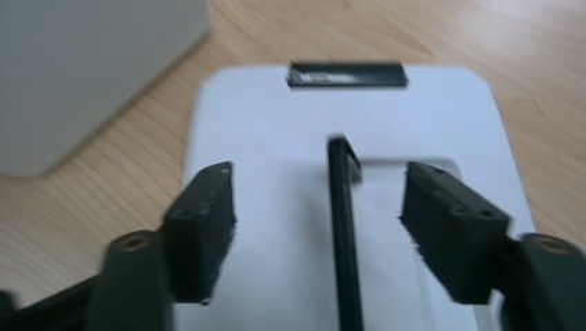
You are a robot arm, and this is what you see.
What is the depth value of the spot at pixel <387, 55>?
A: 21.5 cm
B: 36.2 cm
A
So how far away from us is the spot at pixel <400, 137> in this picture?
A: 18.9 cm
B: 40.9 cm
A
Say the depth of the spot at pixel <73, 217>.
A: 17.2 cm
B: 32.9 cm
A
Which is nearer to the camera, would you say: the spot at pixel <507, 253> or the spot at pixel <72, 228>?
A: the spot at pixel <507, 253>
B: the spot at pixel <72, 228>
A
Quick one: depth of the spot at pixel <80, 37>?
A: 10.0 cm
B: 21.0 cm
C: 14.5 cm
C
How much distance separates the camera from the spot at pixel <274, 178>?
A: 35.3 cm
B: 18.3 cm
B
